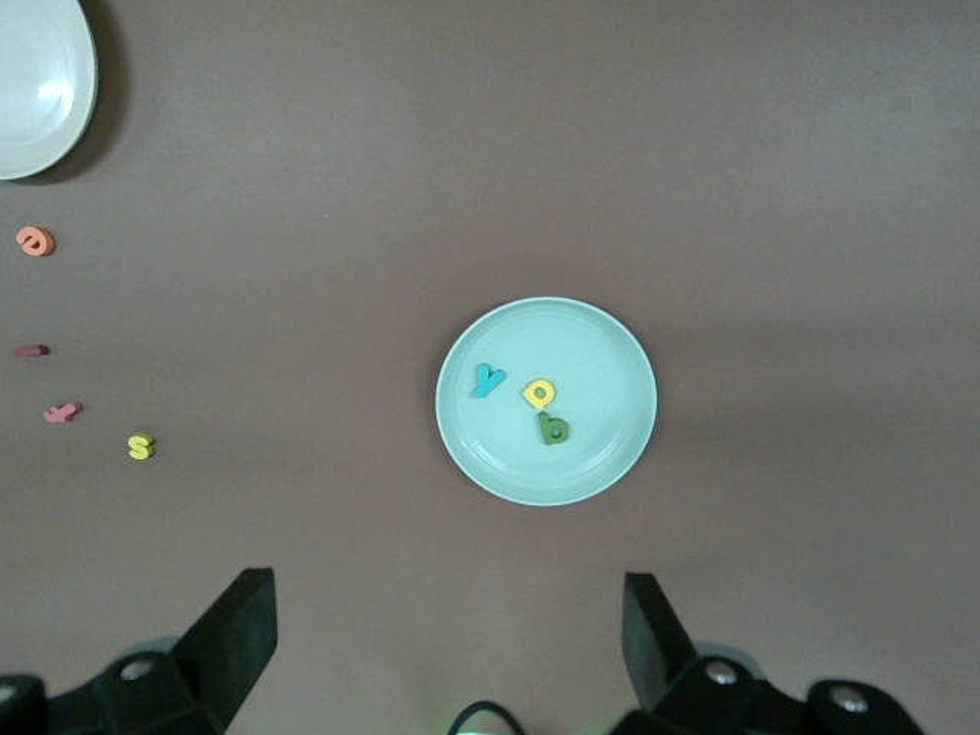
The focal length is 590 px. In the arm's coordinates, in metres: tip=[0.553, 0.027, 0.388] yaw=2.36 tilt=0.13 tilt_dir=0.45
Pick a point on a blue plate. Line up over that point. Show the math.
Blue plate: at (553, 444)
Where the gripper would land: (496, 334)
Error right in the image: about 0.054 m
Error up in the image: about -0.108 m
Image right, in the arm's axes = (cos(yaw), sin(yaw)) = (cos(2.36), sin(2.36)) = (-0.710, 0.704)
Image up, in the arm's axes = (-sin(yaw), cos(yaw)) = (-0.704, -0.710)
Move = error right * image right + error up * image up = 0.054 * (-0.710, 0.704) + (-0.108) * (-0.704, -0.710) = (0.038, 0.115) m
Target = tip + move = (0.553, 0.027) + (0.038, 0.115) = (0.591, 0.142) m
Length of the move = sqrt(0.038^2 + 0.115^2) = 0.121 m
Lined up before the move (within 0.02 m)? 0.121 >= 0.02, so no
